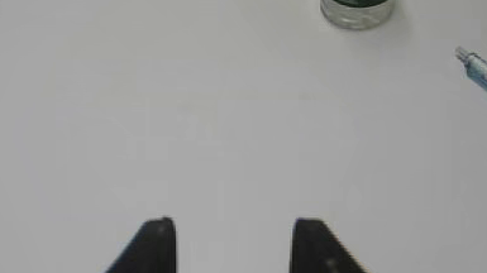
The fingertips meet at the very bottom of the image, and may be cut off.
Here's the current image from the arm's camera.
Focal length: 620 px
(1) What advance is still needed to bring the fingertips level with the blue-and-grey click pen at (480, 70)? Roughly is fine. Write numbers in words.
Solution: three hundred thirty-two millimetres
(2) Left or right of the gripper: the blue-and-grey click pen at (480, 70)?
Solution: right
